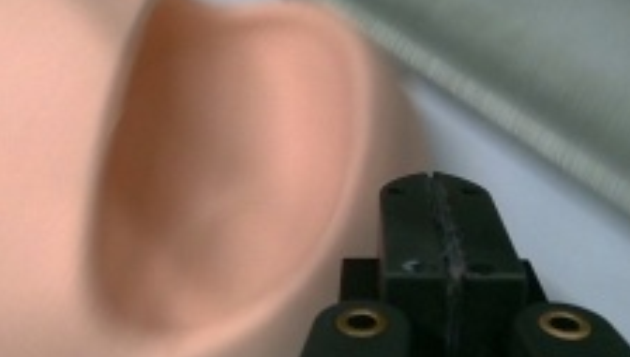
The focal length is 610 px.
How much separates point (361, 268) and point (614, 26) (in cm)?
13.6

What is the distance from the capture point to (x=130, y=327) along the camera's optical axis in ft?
0.410

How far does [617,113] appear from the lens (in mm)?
165

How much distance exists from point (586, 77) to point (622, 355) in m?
0.128

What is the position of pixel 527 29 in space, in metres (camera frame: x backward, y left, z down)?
(-0.183, -0.066, -0.046)

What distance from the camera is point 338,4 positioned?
0.642 ft

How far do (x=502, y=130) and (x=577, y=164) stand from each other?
0.074ft

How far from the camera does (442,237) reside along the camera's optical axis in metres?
0.084

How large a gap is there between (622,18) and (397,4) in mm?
70

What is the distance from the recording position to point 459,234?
8.5 centimetres

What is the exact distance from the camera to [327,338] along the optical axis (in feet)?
0.228

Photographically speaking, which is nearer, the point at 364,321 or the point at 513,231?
the point at 364,321

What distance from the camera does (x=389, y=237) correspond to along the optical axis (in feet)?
0.279

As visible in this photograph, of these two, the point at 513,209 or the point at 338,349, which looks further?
the point at 513,209

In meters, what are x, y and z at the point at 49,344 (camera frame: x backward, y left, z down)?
(-0.128, 0.053, 0.034)

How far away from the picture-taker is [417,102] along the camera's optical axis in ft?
0.578

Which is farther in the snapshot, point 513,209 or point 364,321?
point 513,209

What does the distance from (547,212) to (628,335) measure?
3.6 cm

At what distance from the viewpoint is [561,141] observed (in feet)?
0.529

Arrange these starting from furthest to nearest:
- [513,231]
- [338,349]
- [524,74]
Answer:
[524,74], [513,231], [338,349]

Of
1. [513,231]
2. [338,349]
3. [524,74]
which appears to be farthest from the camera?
[524,74]

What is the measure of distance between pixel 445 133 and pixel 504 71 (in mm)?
27

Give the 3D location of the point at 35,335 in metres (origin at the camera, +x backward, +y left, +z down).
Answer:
(-0.132, 0.058, 0.033)
